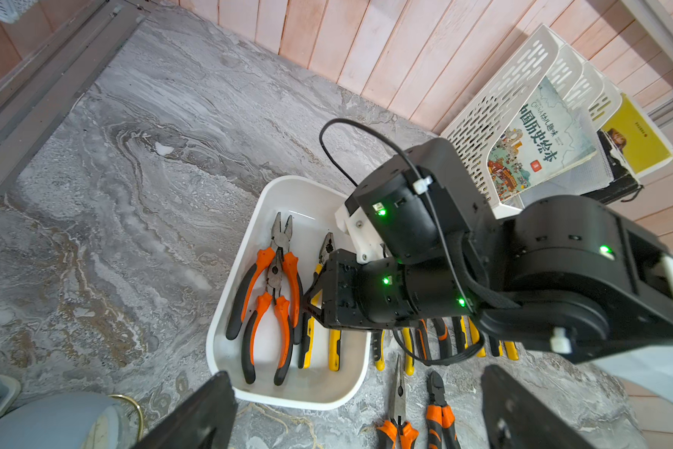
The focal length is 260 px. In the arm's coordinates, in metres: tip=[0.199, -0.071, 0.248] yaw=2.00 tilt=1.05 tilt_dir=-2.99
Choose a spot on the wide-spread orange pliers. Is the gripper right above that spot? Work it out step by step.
Wide-spread orange pliers: at (279, 234)
Spot straight below the gripper: (265, 385)
Offset right in the picture ~ -0.012 m, ignoring height (the point only appears right of the landing spot because of the viewpoint)
Offset up in the picture ~ 0.175 m
Picture right, in the arm's axes = (cos(yaw), sin(yaw)) = (cos(2.00), sin(2.00)) = (-0.416, 0.909)
Picture up, in the arm's axes = (-sin(yaw), cos(yaw)) = (-0.909, -0.416)
Move = offset right * picture right + offset up * picture up = -0.012 * (-0.416, 0.909) + 0.175 * (-0.909, -0.416) = (-0.154, -0.084) m
New position = tip + move = (0.199, -0.071) + (-0.154, -0.084) = (0.045, -0.155) m
Length of the move = sqrt((-0.154)**2 + (-0.084)**2) = 0.175 m
Lined up (within 0.02 m)? 0.175 >= 0.02, so no
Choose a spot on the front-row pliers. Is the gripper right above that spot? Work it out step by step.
Front-row pliers: at (271, 295)
Spot straight below the gripper: (265, 385)
Offset right in the picture ~ -0.010 m, ignoring height (the point only appears right of the landing spot because of the viewpoint)
Offset up in the picture ~ 0.091 m
Picture right, in the arm's axes = (cos(yaw), sin(yaw)) = (cos(2.00), sin(2.00)) = (-0.416, 0.909)
Picture up, in the arm's axes = (-sin(yaw), cos(yaw)) = (-0.909, -0.416)
Move = offset right * picture right + offset up * picture up = -0.010 * (-0.416, 0.909) + 0.091 * (-0.909, -0.416) = (-0.079, -0.047) m
New position = tip + move = (0.199, -0.071) + (-0.079, -0.047) = (0.120, -0.118) m
Length of the move = sqrt((-0.079)**2 + (-0.047)**2) = 0.092 m
Lined up (within 0.02 m)? 0.092 >= 0.02, so no
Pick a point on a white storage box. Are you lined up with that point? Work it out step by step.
White storage box: at (315, 388)
Spot straight below the gripper: (265, 385)
Offset right in the picture ~ 0.054 m
Offset up in the picture ~ -0.002 m
Picture right, in the arm's axes = (cos(yaw), sin(yaw)) = (cos(2.00), sin(2.00)) = (-0.416, 0.909)
Picture up, in the arm's axes = (-sin(yaw), cos(yaw)) = (-0.909, -0.416)
Move = offset right * picture right + offset up * picture up = 0.054 * (-0.416, 0.909) + (-0.002) * (-0.909, -0.416) = (-0.021, 0.050) m
New position = tip + move = (0.199, -0.071) + (-0.021, 0.050) = (0.178, -0.021) m
Length of the move = sqrt((-0.021)**2 + 0.050**2) = 0.054 m
Lined up (within 0.02 m)? 0.054 >= 0.02, so no
